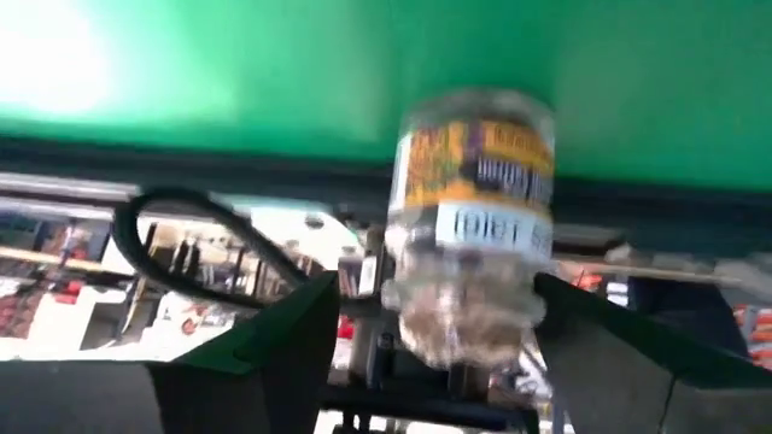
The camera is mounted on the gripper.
The arm's lateral step to align the jaws with the yellow label at pixel column 474, row 217 is 8mm right.
Measured in the wrist cam image, the yellow label at pixel column 474, row 217's vertical distance from the end effector's aim line is 28mm up.
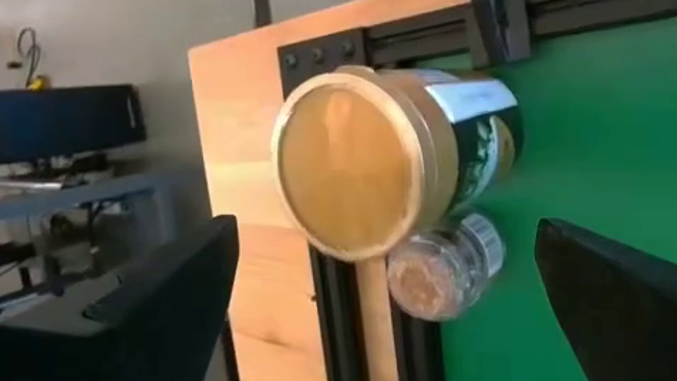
The arm's lateral step to align the jaws with the tan-capped spice jar at pixel column 364, row 161 is 1mm left.
Measured in the wrist cam image, the smaller jar at pixel column 445, row 270's vertical distance from the end effector's aim line is 52mm down.
